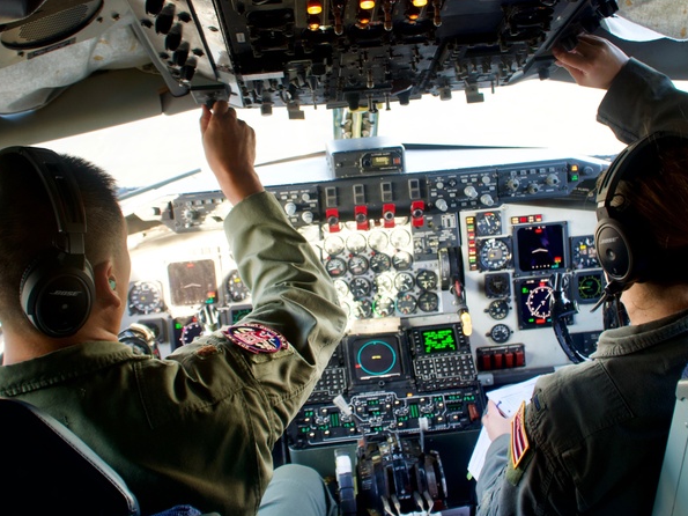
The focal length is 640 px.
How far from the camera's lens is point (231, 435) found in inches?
46.5

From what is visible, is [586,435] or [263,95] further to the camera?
[263,95]

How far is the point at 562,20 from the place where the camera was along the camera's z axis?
5.57 feet

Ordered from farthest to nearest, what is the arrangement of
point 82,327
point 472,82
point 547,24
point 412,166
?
point 412,166 > point 472,82 > point 547,24 > point 82,327

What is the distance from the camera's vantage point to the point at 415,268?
3.30 meters

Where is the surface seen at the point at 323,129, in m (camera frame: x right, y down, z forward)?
(-0.11, -0.70, 3.40)

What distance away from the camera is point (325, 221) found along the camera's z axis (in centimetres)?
308

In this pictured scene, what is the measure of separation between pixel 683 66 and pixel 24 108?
8.66 ft

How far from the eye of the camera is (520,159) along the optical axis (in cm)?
312

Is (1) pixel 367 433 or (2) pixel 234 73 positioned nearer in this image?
(2) pixel 234 73

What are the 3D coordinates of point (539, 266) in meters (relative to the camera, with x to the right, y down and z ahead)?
(1.02, 0.04, 3.29)

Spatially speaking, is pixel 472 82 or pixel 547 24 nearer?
pixel 547 24

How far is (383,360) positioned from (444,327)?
0.37 metres

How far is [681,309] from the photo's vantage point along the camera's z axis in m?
1.31

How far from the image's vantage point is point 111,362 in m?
1.18

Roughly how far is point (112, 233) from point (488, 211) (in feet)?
7.58

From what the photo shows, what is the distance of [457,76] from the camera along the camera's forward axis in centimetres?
210

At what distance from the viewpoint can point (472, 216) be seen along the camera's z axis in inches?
128

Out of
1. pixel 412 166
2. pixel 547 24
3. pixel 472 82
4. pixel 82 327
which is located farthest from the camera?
pixel 412 166

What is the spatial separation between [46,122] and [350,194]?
1348 mm

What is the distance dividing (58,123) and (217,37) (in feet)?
4.11

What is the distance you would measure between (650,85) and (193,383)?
1.51 metres

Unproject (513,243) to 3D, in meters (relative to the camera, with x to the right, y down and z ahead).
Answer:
(0.88, -0.08, 3.27)
